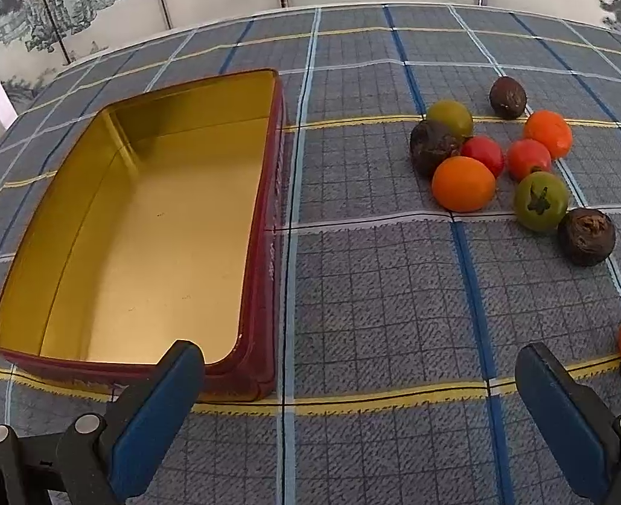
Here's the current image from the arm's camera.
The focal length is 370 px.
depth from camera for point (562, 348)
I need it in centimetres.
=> Relative to the camera, point (562, 348) sits at a depth of 16 cm.
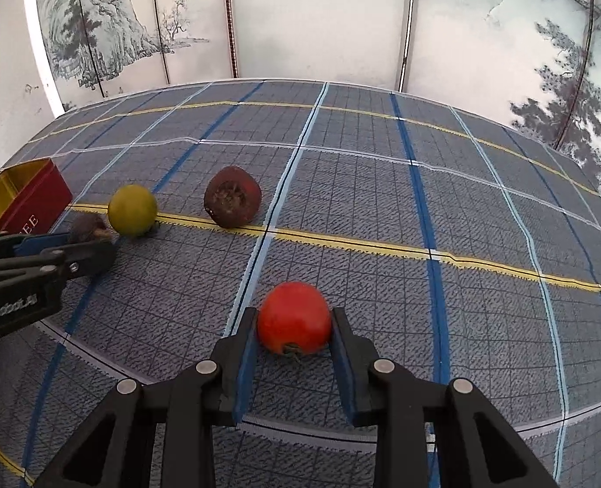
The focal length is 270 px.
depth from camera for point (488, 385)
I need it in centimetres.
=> Relative to the camera, point (488, 385) sits at a depth of 10 cm.
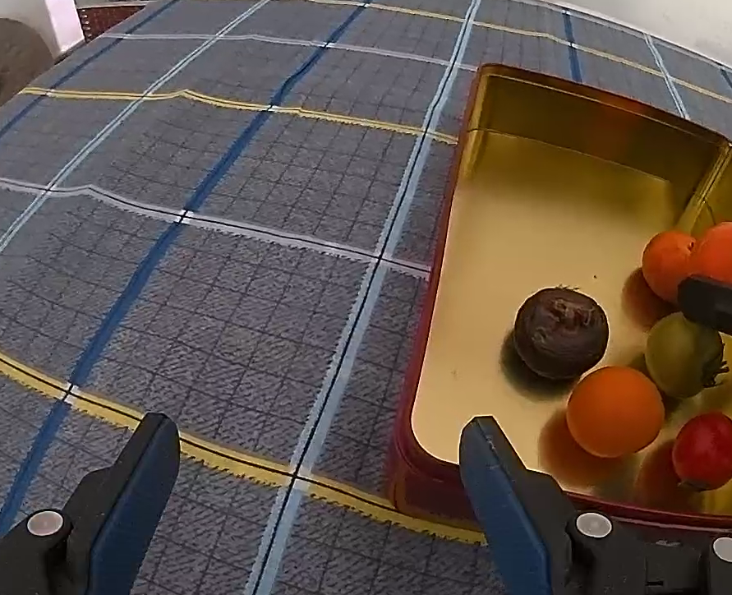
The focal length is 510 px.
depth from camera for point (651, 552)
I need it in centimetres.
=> Relative to the camera, point (651, 552) sits at a depth of 7 cm.
